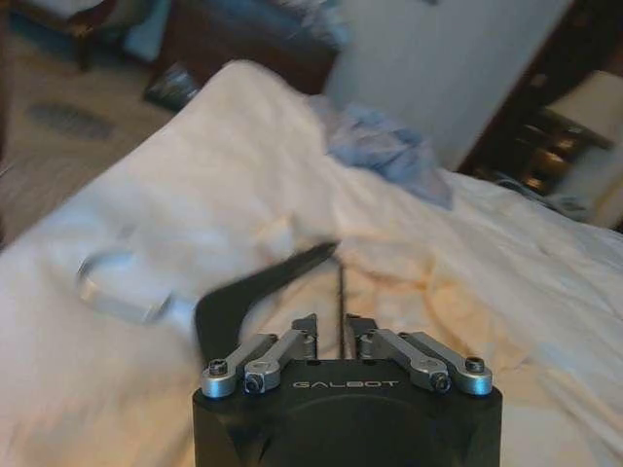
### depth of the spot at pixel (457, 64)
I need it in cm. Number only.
321.9

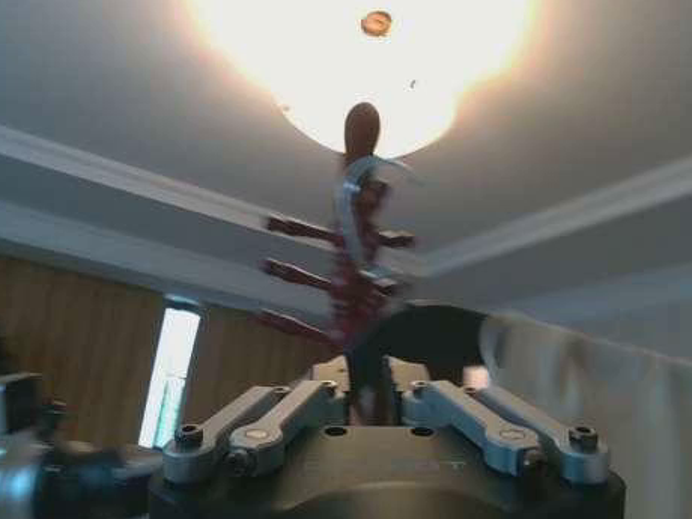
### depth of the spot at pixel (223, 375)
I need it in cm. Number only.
504.8

